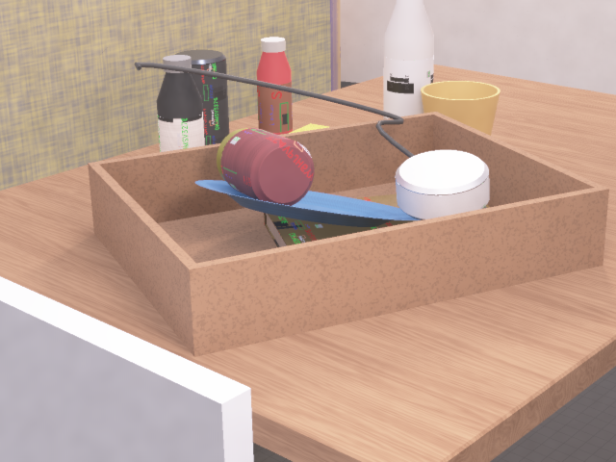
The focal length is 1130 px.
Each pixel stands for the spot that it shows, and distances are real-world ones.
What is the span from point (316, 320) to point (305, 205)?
0.206 metres

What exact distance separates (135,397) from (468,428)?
0.279 meters

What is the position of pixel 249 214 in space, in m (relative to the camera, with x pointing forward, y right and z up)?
(1.178, -0.061, 0.018)

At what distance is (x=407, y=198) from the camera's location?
1.013 meters

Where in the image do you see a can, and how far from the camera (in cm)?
(442, 184), 100.1 cm

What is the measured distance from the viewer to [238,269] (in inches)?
34.60

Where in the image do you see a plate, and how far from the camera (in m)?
[319,204], 1.126 m

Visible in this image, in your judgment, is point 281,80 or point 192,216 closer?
point 192,216

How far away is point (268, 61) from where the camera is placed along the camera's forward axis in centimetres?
138.9

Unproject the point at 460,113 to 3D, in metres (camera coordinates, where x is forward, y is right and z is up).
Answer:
(1.278, 0.173, 0.134)

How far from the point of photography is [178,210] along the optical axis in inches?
45.81

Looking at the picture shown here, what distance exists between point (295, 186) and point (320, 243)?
13.2cm

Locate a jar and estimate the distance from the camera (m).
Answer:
(266, 166), 1.010 m

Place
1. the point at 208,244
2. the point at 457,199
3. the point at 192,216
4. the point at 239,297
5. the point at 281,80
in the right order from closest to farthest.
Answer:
the point at 239,297
the point at 457,199
the point at 208,244
the point at 192,216
the point at 281,80

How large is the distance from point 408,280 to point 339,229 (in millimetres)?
144

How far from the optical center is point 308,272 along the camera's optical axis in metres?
0.908

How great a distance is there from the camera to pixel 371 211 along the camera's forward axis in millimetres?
1105

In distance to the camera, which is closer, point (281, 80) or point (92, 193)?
point (92, 193)

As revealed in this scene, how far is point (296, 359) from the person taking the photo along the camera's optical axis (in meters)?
0.881

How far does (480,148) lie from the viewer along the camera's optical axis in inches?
46.56
